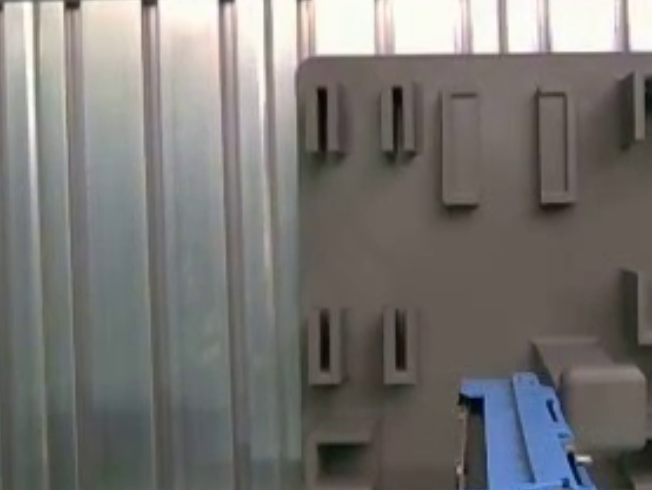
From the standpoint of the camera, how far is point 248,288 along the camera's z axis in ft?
1.579

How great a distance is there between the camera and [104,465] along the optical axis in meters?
0.496

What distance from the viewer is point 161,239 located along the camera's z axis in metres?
0.488

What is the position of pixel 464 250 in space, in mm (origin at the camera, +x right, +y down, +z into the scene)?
(69, 3, 454)

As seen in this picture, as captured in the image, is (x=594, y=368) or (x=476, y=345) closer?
(x=594, y=368)

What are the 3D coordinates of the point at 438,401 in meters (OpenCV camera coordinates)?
(0.056, 0.077, 0.459)

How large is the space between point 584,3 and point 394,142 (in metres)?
0.120

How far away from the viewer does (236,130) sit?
480 mm

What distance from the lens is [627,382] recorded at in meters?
0.314

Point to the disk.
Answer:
(528, 481)

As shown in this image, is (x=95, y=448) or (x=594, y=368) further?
(x=95, y=448)

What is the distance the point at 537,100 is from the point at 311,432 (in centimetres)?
19.0

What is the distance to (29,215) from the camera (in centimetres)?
49.8

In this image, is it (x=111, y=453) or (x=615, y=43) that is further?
(x=111, y=453)

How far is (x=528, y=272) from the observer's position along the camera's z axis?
44.9 cm

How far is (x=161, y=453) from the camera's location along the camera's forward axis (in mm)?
491

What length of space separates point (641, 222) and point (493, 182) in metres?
0.076

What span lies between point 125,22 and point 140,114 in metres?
0.047
